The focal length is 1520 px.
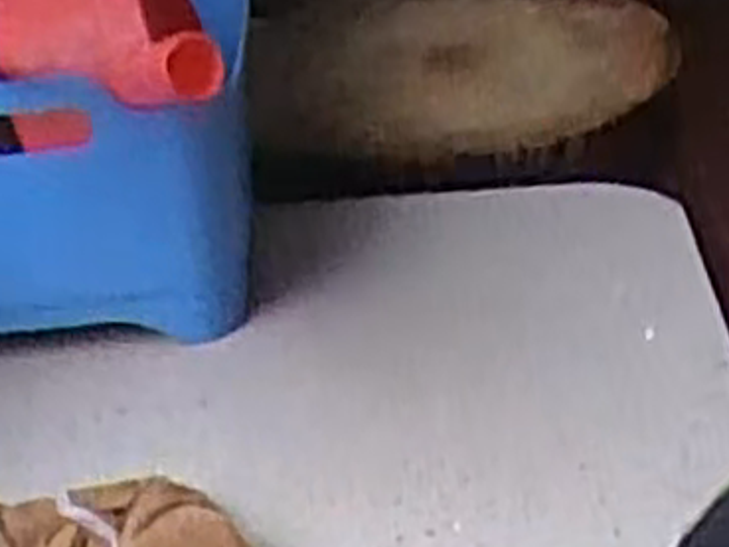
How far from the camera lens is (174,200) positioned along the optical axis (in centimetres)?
94.4

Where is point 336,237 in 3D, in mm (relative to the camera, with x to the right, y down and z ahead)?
(-20, -26, 1107)

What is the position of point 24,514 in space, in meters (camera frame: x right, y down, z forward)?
(-0.180, 0.128, 0.789)

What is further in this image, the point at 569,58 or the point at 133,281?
the point at 569,58

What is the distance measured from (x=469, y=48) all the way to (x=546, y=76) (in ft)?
0.29

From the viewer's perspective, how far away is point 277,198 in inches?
43.63

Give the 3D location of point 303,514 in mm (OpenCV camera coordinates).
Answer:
(-33, 131, 819)

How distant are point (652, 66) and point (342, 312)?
37.0 centimetres

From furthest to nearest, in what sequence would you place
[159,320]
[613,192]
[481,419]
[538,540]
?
1. [613,192]
2. [159,320]
3. [481,419]
4. [538,540]

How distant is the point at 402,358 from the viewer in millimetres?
944

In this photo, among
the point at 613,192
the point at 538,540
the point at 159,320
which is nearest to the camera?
the point at 538,540

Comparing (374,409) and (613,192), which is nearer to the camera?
(374,409)

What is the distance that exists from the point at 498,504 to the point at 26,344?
1.089 ft

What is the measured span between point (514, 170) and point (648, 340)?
22.7cm

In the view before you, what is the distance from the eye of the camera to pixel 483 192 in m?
1.10

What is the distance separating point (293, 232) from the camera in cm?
110.5

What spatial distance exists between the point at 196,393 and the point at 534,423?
210 millimetres

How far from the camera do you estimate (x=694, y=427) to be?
88.6cm

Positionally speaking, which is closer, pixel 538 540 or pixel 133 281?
pixel 538 540

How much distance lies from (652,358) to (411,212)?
9.19 inches

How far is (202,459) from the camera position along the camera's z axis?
2.826ft

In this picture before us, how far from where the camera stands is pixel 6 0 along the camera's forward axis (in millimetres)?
884

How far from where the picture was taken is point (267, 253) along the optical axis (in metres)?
1.10
